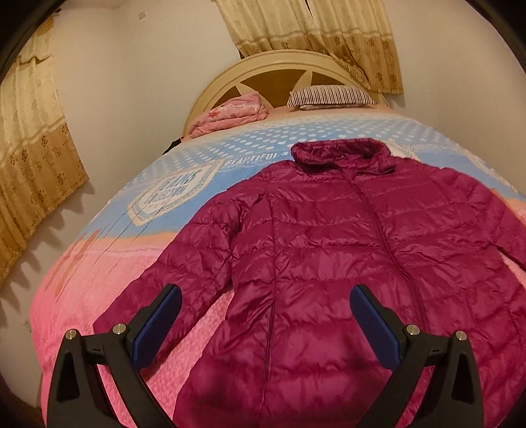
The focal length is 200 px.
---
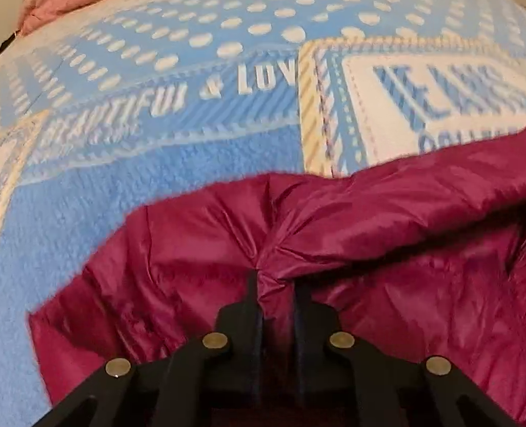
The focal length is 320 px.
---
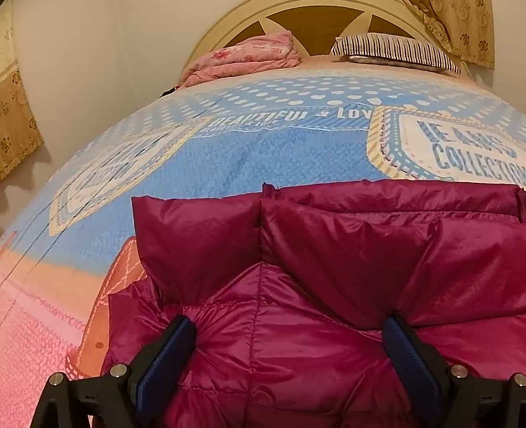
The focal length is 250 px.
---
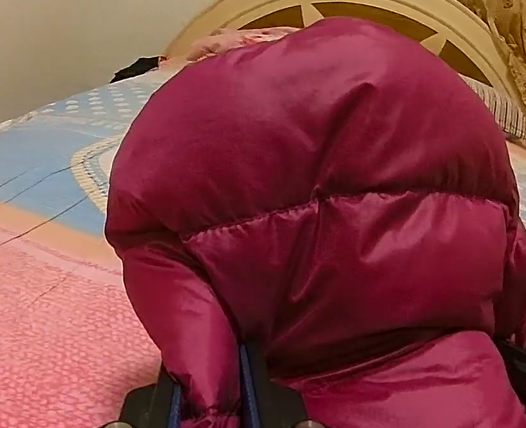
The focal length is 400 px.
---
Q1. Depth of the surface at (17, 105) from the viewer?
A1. The depth of the surface at (17, 105) is 1536 millimetres.

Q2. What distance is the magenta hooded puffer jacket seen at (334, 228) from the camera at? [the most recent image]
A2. Judging by eye, the magenta hooded puffer jacket seen at (334, 228) is 102 millimetres from the camera.

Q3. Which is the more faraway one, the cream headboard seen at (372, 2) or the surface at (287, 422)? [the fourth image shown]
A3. Between the cream headboard seen at (372, 2) and the surface at (287, 422), the object deeper in the scene is the cream headboard seen at (372, 2).

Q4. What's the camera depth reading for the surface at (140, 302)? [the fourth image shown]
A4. From where the picture was taken, the surface at (140, 302) is about 110 millimetres away.

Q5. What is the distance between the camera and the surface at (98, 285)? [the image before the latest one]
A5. The estimated depth of the surface at (98, 285) from the camera is 176 millimetres.

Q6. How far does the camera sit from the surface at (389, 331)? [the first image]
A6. The distance between the camera and the surface at (389, 331) comes out to 65 millimetres.

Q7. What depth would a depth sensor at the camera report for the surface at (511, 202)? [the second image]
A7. Measured from the camera, the surface at (511, 202) is 110 millimetres away.

